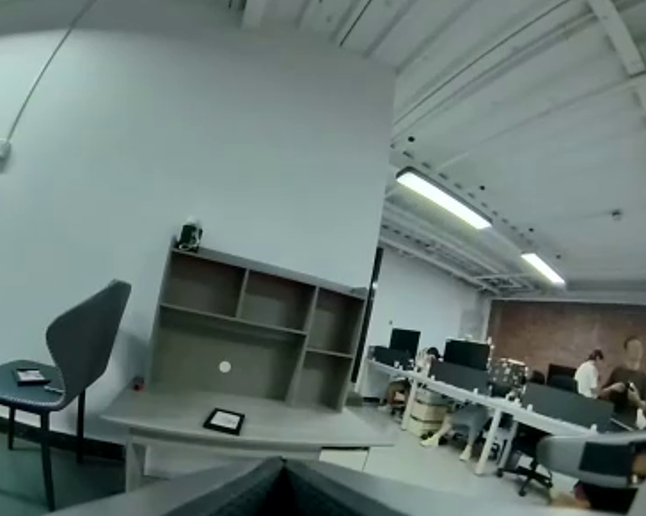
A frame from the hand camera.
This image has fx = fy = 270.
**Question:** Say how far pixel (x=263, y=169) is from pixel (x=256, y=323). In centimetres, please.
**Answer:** 73.0 cm

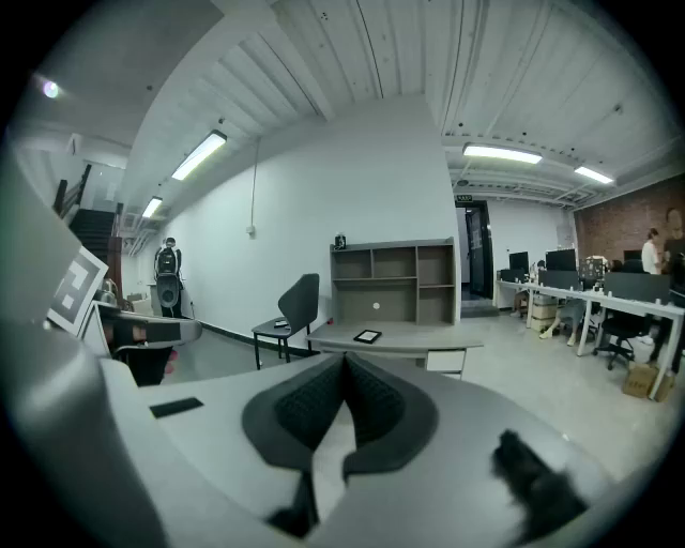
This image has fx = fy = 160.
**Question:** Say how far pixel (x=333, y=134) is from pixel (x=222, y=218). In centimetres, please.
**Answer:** 173.8 cm

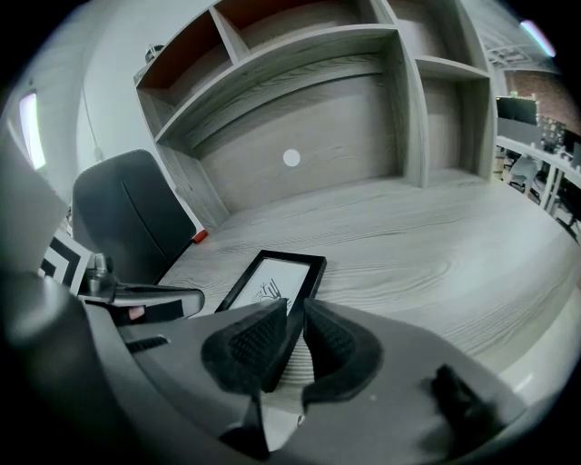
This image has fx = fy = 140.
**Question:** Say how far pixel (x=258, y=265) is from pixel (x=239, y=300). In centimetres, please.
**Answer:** 5.8 cm

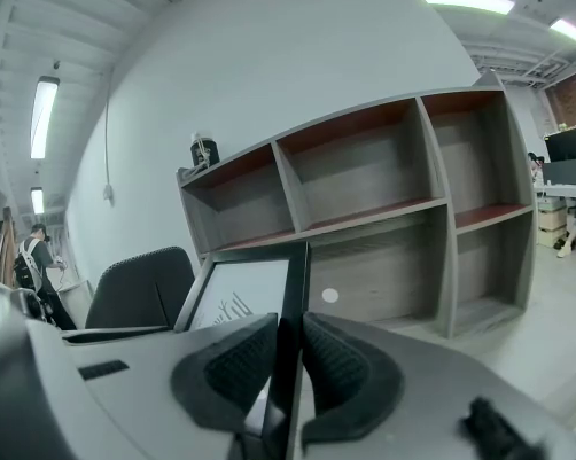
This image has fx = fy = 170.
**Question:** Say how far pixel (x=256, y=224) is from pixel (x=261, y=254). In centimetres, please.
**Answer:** 38.8 cm

